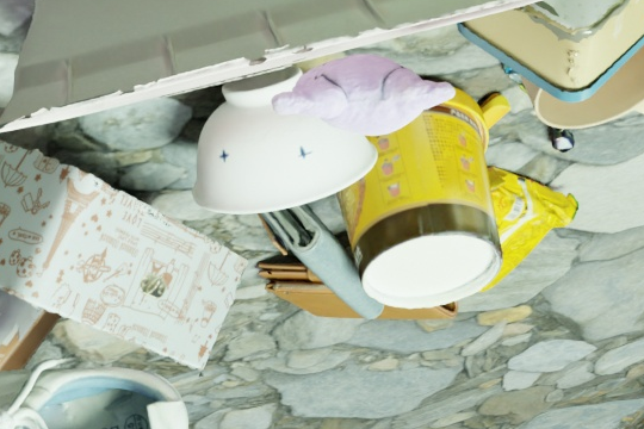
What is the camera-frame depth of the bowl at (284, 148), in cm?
67.4
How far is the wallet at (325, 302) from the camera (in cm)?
88.0
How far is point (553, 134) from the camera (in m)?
0.780
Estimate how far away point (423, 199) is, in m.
0.679
